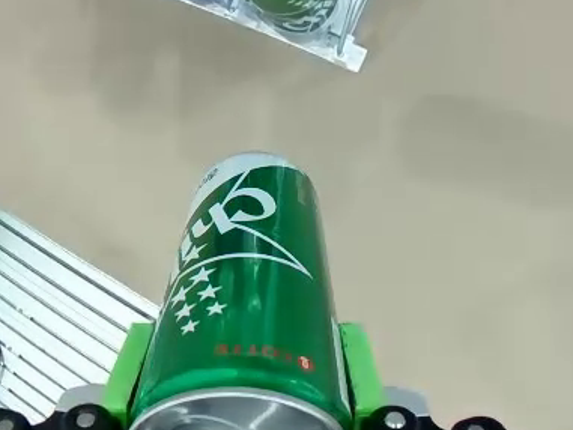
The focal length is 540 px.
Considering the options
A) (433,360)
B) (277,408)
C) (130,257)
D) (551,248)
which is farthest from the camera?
(130,257)

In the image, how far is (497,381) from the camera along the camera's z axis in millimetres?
372

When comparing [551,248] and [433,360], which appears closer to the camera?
[551,248]

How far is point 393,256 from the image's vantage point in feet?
1.226

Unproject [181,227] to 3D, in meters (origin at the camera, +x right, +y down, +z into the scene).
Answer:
(-0.077, 0.010, 0.400)

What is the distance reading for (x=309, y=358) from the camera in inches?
4.33

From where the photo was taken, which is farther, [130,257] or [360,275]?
[130,257]

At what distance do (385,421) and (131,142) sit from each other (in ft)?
1.108

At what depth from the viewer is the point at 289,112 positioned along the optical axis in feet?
1.223

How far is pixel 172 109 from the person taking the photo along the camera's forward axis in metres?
0.388

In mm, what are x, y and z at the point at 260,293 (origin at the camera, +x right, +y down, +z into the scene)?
(-6, 18, 123)

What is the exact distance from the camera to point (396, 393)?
0.120 meters

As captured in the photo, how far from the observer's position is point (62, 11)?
39.4 cm

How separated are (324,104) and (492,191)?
0.424 feet

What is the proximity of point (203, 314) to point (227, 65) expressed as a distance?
0.289 metres

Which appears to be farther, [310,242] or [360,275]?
[360,275]

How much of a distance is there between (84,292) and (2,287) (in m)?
0.122

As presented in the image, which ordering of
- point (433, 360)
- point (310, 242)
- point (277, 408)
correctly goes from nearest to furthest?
point (277, 408) → point (310, 242) → point (433, 360)

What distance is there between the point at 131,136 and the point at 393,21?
20.7 cm

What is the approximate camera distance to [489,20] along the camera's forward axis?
0.337 m

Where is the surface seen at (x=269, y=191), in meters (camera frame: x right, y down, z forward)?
(-0.005, -0.007, 0.169)

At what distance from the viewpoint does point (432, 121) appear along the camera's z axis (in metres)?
0.356

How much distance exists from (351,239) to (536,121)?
0.153 metres
